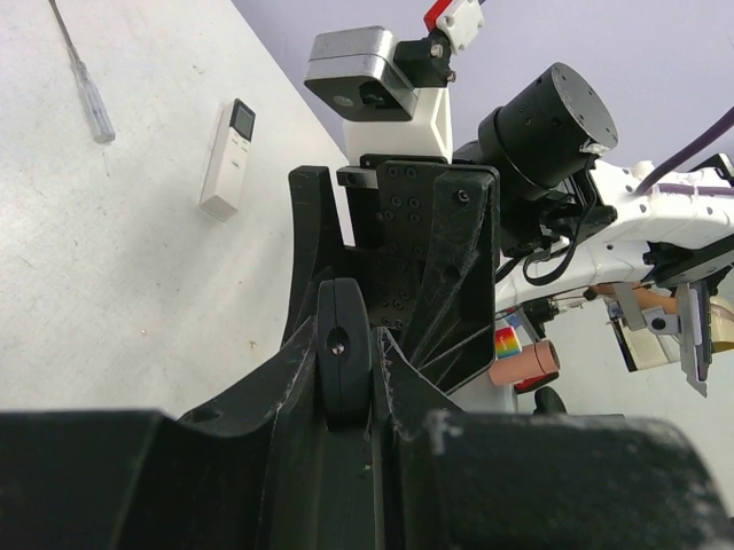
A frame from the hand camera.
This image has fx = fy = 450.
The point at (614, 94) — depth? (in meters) 0.655 metres.
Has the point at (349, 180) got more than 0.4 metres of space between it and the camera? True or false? False.
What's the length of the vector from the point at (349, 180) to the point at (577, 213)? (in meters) 0.165 metres.
